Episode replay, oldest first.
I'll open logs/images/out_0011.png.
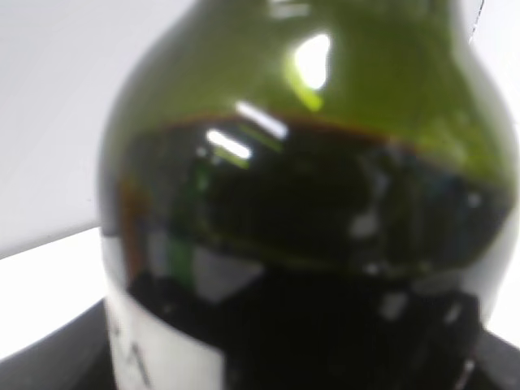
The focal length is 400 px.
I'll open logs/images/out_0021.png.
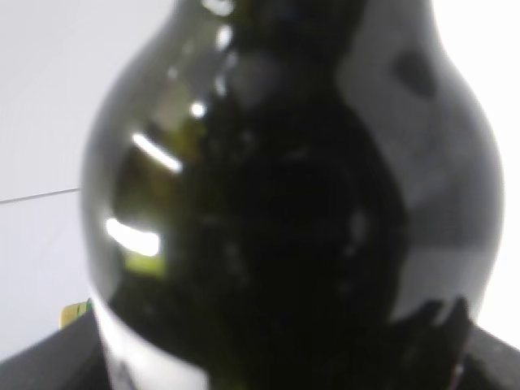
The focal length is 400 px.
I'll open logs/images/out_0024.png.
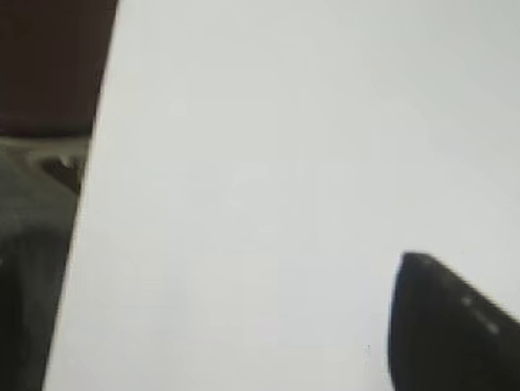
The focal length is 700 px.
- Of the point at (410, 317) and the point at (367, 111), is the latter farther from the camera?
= yes
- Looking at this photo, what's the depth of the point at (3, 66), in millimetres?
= 850
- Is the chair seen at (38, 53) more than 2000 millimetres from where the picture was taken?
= no
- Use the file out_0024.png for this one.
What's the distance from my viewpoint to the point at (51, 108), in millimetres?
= 802
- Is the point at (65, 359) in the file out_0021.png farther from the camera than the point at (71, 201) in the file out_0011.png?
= no
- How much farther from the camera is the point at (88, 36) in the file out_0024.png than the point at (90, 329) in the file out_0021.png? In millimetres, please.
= 737
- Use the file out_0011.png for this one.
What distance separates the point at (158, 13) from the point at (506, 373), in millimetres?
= 260
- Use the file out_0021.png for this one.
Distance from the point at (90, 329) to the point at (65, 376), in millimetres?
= 17
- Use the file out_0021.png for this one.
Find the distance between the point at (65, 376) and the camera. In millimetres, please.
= 63
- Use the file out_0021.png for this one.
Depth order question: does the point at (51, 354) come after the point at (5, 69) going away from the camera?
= no
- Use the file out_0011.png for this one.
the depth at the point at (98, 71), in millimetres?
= 246
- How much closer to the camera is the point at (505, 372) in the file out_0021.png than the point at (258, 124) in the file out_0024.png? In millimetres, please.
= 373
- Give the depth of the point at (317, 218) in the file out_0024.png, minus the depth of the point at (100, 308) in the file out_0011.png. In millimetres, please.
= 318
